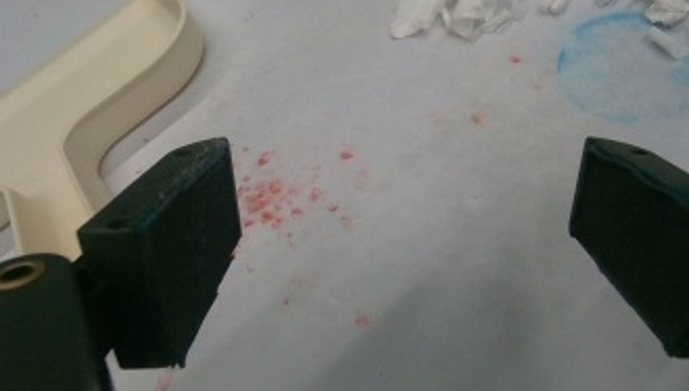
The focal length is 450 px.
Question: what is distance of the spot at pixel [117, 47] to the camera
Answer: 24.2 centimetres

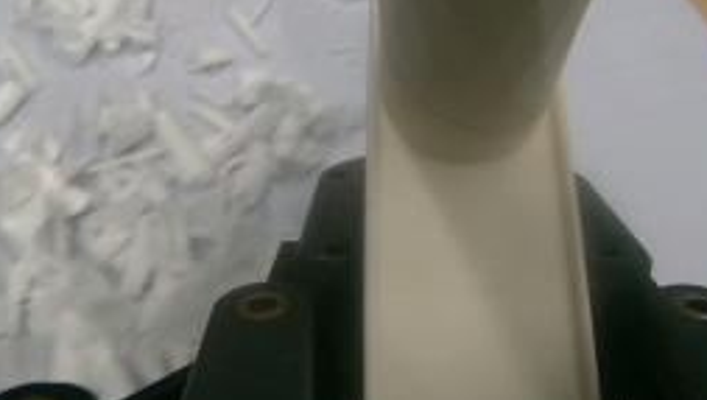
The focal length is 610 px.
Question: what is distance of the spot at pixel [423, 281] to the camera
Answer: 7.9 centimetres

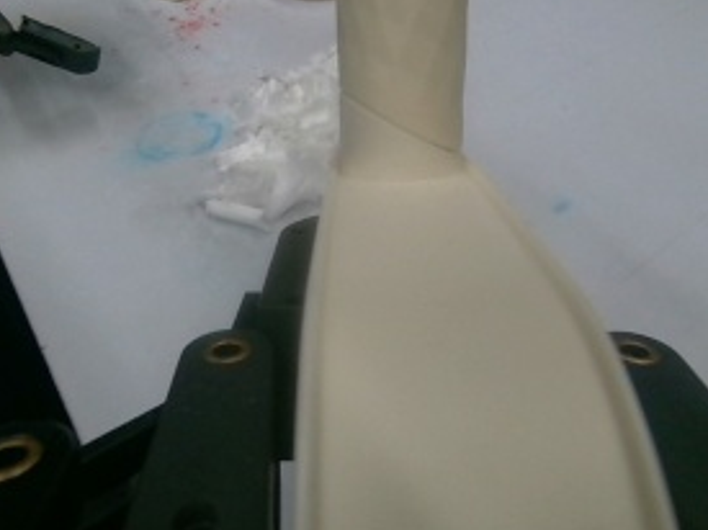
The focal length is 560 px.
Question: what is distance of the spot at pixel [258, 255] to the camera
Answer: 25.4 centimetres

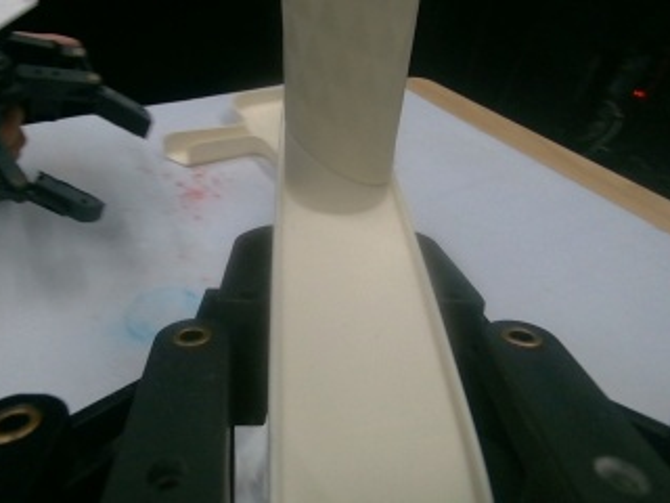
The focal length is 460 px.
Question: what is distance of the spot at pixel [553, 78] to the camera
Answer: 158.1 centimetres

